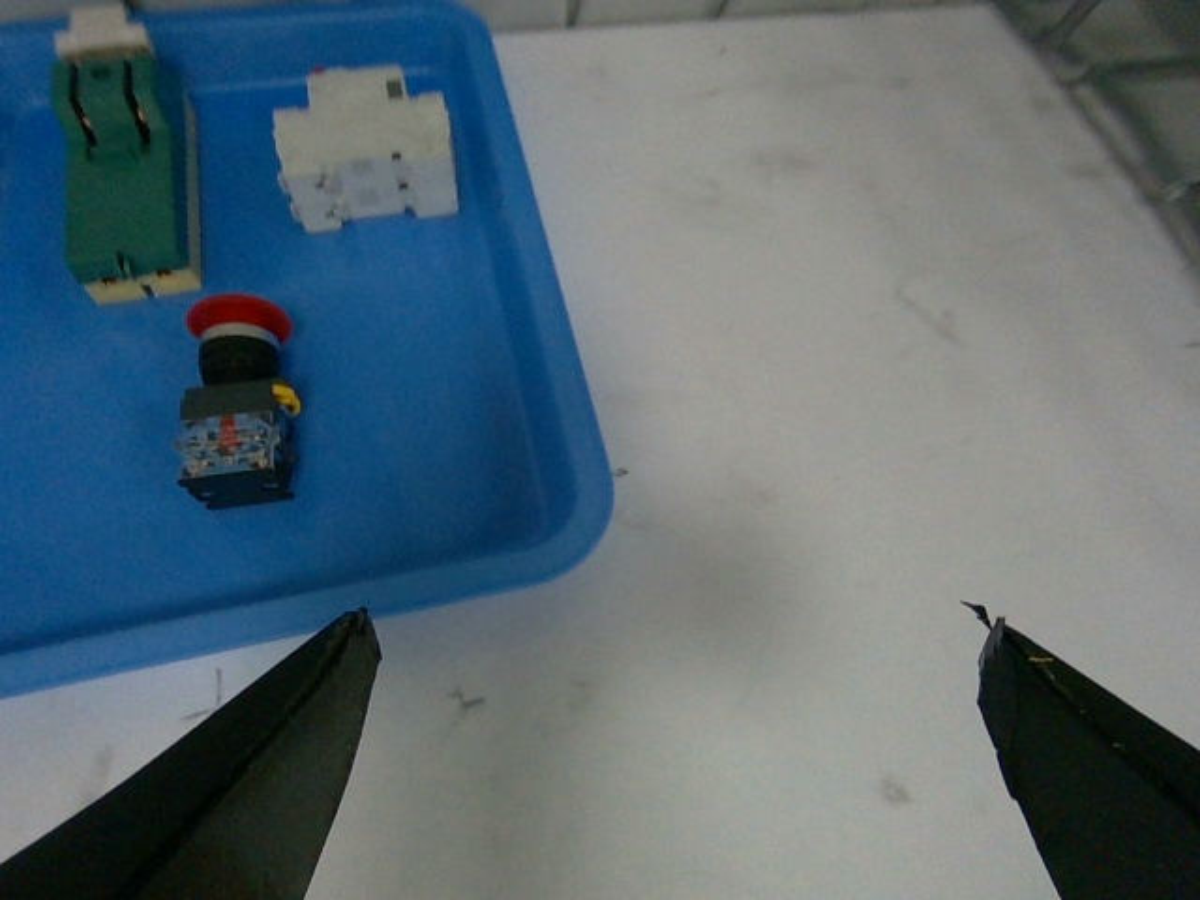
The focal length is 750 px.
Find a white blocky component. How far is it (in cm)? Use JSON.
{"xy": [366, 150], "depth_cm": 32.3}
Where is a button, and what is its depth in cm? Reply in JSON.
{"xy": [235, 404], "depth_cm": 26.9}
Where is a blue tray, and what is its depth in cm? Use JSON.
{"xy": [563, 432], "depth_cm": 27.9}
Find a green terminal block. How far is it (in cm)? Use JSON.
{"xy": [130, 179], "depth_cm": 31.4}
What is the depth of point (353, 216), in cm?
34.6
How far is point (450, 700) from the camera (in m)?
0.26
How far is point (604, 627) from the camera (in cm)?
27.9
